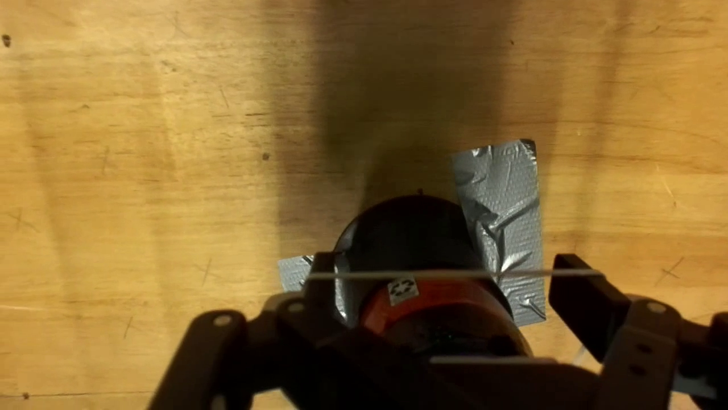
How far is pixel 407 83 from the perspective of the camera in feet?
0.76

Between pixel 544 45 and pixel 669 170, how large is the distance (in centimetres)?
11.1

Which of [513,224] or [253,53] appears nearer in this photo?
[253,53]

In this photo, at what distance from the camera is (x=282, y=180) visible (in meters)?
0.25

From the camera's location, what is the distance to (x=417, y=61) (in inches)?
8.95

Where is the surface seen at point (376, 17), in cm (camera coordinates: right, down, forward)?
(0.6, -10.0, 22.0)

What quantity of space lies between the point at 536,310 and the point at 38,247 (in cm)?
31.8

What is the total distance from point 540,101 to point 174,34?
0.662ft

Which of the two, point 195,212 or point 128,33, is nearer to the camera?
point 128,33

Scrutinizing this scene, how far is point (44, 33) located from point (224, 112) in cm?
9.7

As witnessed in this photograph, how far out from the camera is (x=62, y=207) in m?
0.25

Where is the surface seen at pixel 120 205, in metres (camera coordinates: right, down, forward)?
(-0.145, -0.001, 0.247)

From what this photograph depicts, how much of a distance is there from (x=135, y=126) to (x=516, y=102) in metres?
0.21

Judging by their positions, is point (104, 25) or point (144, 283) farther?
point (144, 283)

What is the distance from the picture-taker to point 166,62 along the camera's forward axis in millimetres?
223

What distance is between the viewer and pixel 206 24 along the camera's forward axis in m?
0.22

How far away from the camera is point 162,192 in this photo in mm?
245

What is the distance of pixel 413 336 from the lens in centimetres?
15.2

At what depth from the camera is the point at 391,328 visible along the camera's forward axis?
16.3cm

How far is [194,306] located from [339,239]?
105 millimetres

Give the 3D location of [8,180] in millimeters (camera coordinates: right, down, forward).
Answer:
(-205, -15, 240)
